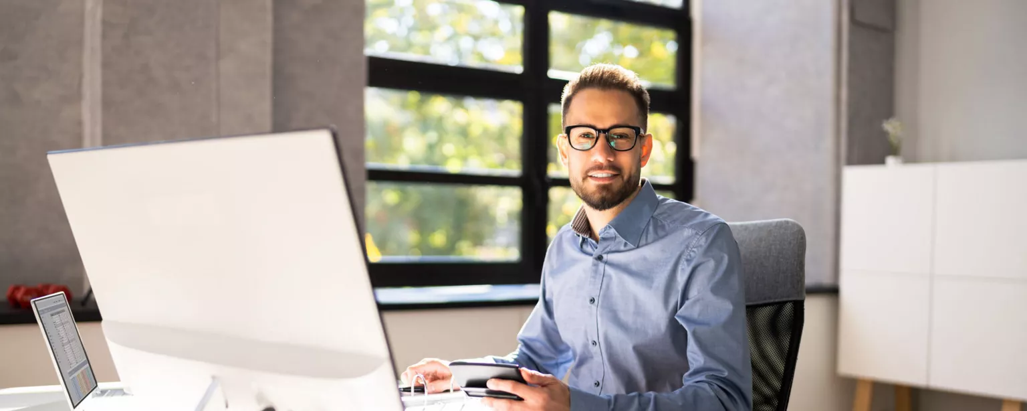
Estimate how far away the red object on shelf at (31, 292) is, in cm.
237.7
